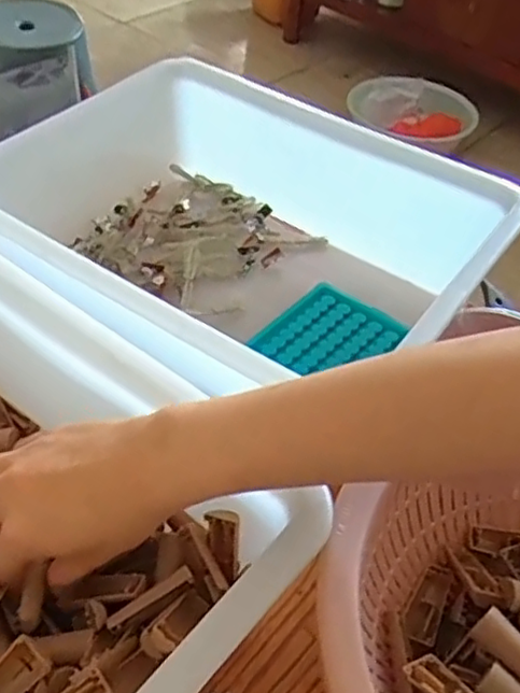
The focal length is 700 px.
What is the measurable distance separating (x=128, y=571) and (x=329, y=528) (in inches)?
4.88

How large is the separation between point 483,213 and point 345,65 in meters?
1.609

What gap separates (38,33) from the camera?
1.510 meters

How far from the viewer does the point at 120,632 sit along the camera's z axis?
361 mm

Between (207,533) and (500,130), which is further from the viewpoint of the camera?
(500,130)

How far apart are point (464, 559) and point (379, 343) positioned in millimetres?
191

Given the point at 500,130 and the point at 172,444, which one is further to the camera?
the point at 500,130

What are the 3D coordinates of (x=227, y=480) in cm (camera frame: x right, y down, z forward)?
(-1.4, 6.0, 31.2)

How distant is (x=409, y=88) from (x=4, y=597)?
1.709 meters

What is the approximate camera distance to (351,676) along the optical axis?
0.964 feet

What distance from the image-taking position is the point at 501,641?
1.169 ft

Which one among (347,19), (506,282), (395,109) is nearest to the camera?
(506,282)

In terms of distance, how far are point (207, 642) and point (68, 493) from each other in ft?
0.310

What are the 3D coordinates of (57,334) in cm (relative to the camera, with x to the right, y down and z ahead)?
(-11.9, -0.7, 41.1)

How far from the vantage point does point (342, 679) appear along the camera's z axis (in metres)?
0.293

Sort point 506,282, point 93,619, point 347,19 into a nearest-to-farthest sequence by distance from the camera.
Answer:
1. point 93,619
2. point 506,282
3. point 347,19

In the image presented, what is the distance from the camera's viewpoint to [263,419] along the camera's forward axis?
0.302 meters

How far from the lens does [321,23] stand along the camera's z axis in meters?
2.229

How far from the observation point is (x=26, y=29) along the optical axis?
59.42 inches

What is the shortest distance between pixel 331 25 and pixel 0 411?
2.061m

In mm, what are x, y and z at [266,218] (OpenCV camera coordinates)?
(6, -123, 679)

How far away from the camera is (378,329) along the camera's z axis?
56.4 cm

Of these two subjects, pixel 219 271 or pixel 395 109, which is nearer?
pixel 219 271
